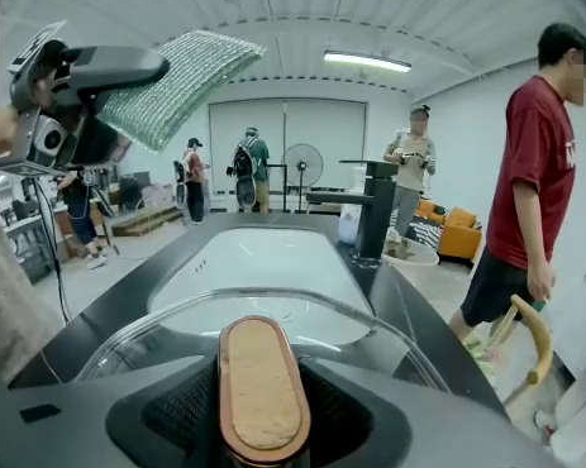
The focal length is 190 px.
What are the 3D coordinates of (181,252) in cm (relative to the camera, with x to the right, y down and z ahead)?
(-23.7, 3.5, 36.2)

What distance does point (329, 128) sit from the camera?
3.836 metres

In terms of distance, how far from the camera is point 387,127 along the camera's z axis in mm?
3659

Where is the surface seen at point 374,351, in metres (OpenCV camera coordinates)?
(0.087, 0.116, 0.170)

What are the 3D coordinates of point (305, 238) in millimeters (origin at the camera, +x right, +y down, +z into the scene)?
(33, 11, 493)

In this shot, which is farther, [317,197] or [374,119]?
[374,119]

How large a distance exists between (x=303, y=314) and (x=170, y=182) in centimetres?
502.3

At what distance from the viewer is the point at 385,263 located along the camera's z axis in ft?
1.156

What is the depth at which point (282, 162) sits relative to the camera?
142.52 inches

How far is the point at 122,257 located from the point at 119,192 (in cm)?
227.6

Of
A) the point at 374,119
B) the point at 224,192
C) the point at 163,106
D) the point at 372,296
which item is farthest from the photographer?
the point at 224,192

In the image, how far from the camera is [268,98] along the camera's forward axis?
3600mm

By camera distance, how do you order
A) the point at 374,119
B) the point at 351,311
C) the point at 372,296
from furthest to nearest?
the point at 374,119 → the point at 372,296 → the point at 351,311

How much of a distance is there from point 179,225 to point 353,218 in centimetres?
348.8

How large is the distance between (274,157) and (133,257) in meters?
3.309

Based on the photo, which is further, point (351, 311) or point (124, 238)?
point (124, 238)

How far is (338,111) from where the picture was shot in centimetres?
370.8

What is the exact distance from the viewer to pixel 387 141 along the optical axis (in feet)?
12.310

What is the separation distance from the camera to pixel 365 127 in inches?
148.83

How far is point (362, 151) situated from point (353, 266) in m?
4.275

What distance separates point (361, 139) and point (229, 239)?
4277mm

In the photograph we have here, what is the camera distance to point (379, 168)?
0.303 meters
